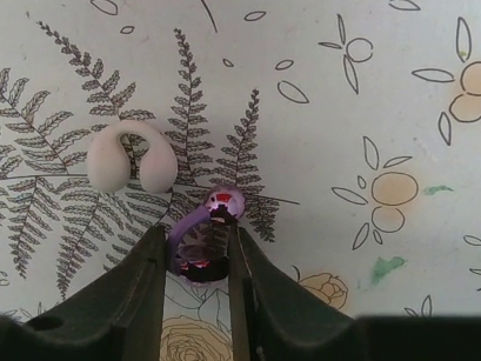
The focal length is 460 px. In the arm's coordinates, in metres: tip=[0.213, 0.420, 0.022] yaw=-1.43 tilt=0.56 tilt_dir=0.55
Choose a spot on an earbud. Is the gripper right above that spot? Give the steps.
Earbud: pixel (109, 167)
Going straight down, the gripper lands at: (202, 231)
Gap right in the image ≈ -0.026 m
Gap up in the image ≈ 0.024 m
Image right, in the arm's axes = (cos(yaw), sin(yaw)) = (cos(-1.43), sin(-1.43)) = (0.140, -0.990)
Image up, in the arm's axes = (-sin(yaw), cos(yaw)) = (0.990, 0.140)
Move = gap right × image right + gap up × image up = -0.026 × (0.140, -0.990) + 0.024 × (0.990, 0.140) = (0.020, 0.029) m
Goal = tip + move = (0.213, 0.420) + (0.020, 0.029) = (0.233, 0.449) m
Length of the move = √(0.020² + 0.029²) = 0.035 m
Lined up (within 0.02 m)? 0.035 ≥ 0.02, so no
